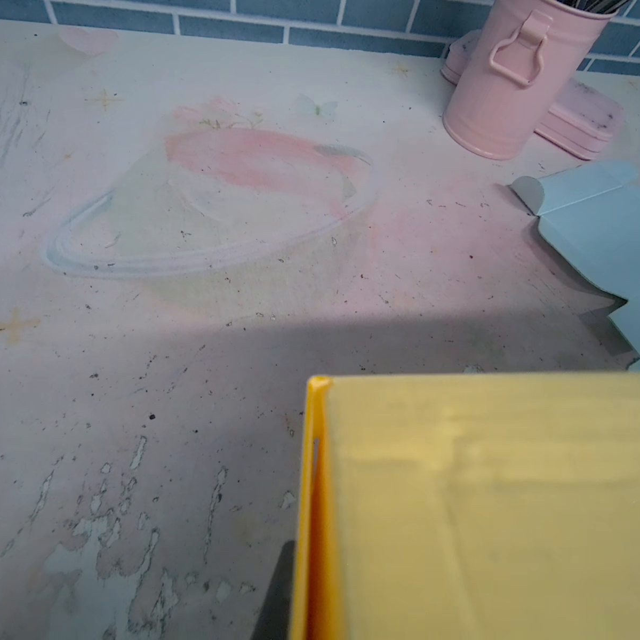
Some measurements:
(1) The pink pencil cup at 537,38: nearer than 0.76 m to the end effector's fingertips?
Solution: Yep
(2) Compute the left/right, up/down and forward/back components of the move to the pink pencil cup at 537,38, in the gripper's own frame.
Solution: 0.190 m to the right, 0.168 m up and 0.302 m forward
